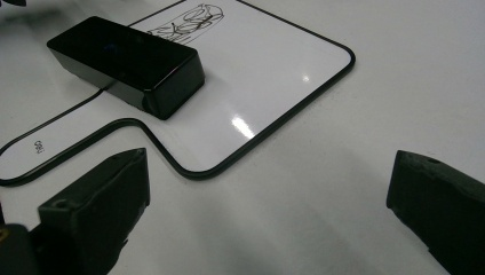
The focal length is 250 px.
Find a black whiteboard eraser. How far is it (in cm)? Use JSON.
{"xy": [145, 68], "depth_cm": 16.2}
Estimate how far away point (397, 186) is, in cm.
8.5
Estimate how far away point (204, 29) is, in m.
0.240
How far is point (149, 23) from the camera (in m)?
0.260
